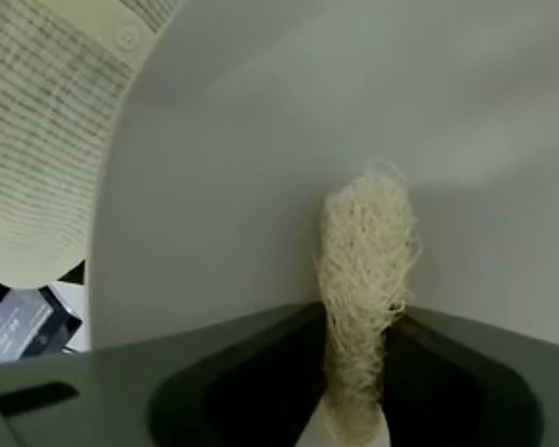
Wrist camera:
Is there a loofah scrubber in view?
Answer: yes
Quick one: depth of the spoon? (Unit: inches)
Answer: not found
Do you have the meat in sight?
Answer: no
